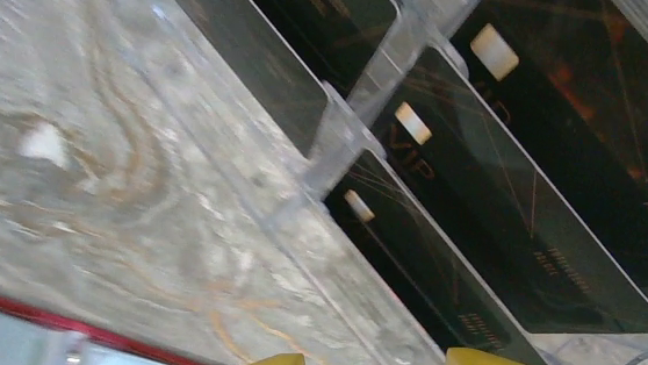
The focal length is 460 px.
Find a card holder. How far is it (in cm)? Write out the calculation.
Location: (451, 150)
Endpoints: (398, 87), (600, 332)
Size in the image = √((600 - 398)² + (332 - 87)²) = 318 px
Real size ≈ 8.4 cm
Depth = focal length · real size / size in the image = 460 · 8.4 / 318 = 12.2 cm
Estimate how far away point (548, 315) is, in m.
0.132
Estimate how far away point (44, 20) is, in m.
0.202
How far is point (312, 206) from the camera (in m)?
0.198
